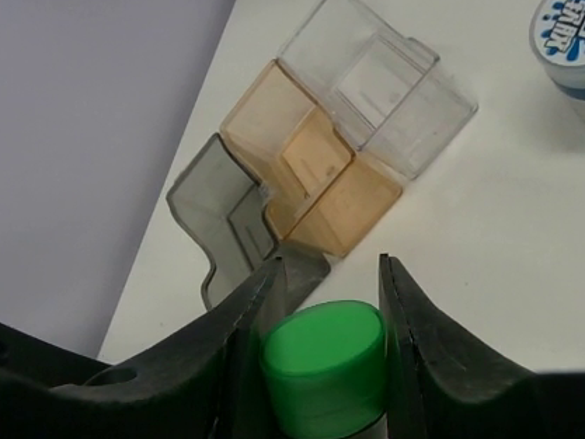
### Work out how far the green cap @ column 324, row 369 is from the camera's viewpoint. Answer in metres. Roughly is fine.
The depth is 0.11 m.

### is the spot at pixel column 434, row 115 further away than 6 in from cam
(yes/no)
Yes

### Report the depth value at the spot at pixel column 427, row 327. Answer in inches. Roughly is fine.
The camera is 4 in from the spot at pixel column 427, row 327.

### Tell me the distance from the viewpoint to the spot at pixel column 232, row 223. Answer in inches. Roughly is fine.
Depth: 21 in.

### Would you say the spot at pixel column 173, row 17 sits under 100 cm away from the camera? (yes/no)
Yes

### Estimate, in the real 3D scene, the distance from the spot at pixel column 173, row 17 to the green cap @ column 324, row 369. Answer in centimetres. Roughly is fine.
Straight line: 64 cm.

